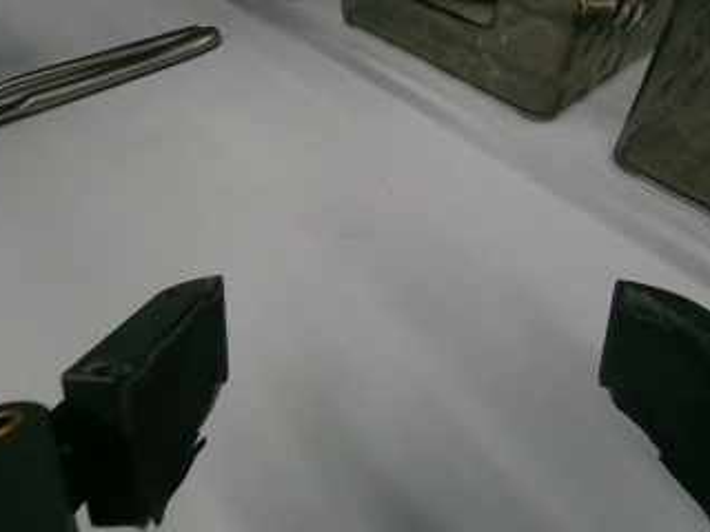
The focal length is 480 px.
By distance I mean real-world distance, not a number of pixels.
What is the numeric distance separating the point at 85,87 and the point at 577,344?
271 mm

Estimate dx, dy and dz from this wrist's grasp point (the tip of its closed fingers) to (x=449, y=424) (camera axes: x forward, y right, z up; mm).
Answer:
(25, 16, -39)

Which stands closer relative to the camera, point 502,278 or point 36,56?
point 502,278

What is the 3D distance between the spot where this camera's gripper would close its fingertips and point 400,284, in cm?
5.7

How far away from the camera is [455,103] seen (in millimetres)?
230

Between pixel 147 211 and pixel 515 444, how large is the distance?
16.6 cm

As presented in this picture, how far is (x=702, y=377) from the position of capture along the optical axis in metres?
0.06

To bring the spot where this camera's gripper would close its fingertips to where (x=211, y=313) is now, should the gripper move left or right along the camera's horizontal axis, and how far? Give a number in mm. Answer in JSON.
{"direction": "left", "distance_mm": 38}

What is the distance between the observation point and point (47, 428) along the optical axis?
6.1 centimetres

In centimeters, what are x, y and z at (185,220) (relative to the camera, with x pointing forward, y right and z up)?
(19.8, -6.9, 1.9)

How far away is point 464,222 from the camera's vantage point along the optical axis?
183mm

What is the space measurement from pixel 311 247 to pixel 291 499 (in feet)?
0.29

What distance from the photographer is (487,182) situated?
195 millimetres

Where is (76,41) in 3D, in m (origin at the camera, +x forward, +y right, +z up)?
(0.303, -0.174, 0.141)

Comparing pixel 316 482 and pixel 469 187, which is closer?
pixel 316 482

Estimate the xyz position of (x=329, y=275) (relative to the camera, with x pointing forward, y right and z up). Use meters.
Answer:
(0.174, -0.009, -0.004)

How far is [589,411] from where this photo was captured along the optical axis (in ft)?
0.44

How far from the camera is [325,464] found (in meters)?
0.13

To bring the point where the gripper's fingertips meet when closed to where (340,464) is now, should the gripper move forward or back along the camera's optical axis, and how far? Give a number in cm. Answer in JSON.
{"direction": "forward", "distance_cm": 2.1}

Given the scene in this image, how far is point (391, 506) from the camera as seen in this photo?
12.5cm

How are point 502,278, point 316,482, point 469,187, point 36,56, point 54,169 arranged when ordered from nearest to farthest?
point 316,482, point 502,278, point 469,187, point 54,169, point 36,56

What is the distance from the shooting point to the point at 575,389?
0.14 meters

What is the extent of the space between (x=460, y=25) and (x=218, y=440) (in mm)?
200

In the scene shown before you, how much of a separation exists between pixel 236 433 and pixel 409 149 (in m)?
0.14

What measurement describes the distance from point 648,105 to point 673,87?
0.01m

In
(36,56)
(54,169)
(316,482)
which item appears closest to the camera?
(316,482)
